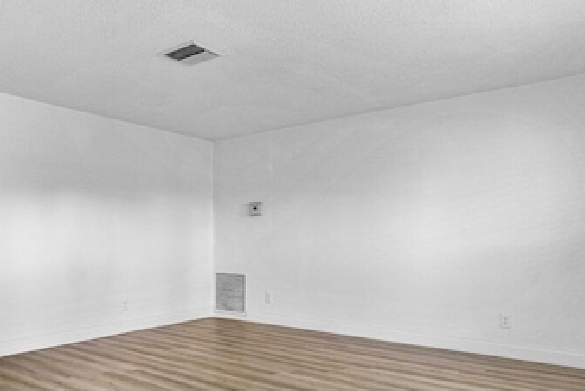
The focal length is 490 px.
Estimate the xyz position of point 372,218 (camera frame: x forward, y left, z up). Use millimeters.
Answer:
(6039, -877, -291)

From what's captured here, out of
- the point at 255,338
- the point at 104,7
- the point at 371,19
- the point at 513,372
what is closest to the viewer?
the point at 104,7

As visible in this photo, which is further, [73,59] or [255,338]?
[255,338]

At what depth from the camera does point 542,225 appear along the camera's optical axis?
5.14 m

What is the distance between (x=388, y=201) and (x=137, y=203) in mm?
3070

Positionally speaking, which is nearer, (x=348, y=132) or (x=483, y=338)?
(x=483, y=338)

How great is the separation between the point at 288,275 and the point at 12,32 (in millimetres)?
4468

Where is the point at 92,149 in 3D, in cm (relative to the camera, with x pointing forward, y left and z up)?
(556, 239, 55)

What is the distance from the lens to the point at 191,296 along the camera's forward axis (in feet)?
22.6

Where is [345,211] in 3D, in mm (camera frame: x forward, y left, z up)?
(6231, -583, -217)

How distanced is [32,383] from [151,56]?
2.83 meters

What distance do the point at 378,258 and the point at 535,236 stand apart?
1553 mm

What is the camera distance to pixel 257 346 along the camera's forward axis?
17.2ft

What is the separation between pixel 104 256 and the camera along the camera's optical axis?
564 centimetres

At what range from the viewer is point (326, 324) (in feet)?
20.5

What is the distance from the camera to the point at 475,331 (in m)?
5.38

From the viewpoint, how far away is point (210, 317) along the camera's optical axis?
7.06 m

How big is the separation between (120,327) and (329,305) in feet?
8.59

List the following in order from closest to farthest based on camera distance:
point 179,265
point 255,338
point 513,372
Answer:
point 513,372 < point 255,338 < point 179,265

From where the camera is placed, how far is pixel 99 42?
11.5ft

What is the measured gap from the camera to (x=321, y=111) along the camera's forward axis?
5959 millimetres

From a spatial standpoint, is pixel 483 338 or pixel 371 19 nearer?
pixel 371 19

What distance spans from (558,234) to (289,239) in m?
2.90
